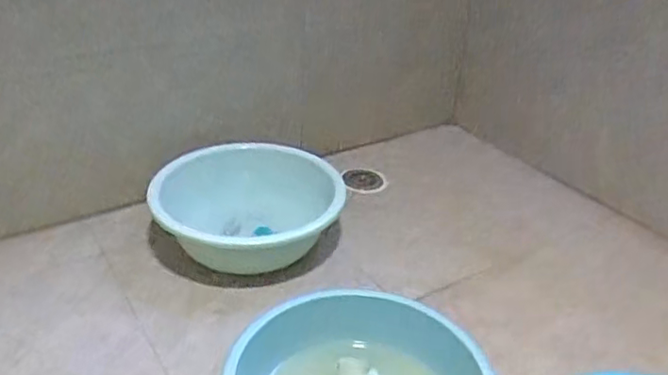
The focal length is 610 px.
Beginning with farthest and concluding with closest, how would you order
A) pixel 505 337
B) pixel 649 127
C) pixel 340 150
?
pixel 340 150
pixel 649 127
pixel 505 337

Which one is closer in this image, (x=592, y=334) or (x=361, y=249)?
(x=592, y=334)

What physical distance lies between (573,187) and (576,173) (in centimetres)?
3.1

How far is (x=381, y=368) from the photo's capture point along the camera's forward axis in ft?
2.756

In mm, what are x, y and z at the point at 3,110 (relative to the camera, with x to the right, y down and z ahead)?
(-550, -128, 1017)

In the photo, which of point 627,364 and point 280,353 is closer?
point 280,353

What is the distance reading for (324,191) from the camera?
1102mm

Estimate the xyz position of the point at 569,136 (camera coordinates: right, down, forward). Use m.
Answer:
(0.447, -0.098, 1.156)

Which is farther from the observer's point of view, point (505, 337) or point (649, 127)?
point (649, 127)

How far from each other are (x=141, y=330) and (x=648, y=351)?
0.808 m

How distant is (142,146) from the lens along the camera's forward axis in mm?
1102

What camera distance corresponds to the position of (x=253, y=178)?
1111 millimetres

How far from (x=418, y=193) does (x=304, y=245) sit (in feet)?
1.170

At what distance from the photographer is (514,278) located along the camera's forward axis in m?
1.039

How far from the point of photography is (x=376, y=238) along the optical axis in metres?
1.147

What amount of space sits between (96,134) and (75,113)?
0.052 meters

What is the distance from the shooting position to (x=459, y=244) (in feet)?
3.639

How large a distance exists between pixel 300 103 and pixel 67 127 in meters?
0.433

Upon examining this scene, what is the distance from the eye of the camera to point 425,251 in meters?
1.095

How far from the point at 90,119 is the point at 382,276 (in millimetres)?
577

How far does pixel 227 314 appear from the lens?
0.928 meters

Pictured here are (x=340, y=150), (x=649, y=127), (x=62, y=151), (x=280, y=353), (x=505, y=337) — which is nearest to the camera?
(x=280, y=353)

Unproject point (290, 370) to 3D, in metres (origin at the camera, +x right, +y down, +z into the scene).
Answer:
(-0.059, 0.246, 0.820)
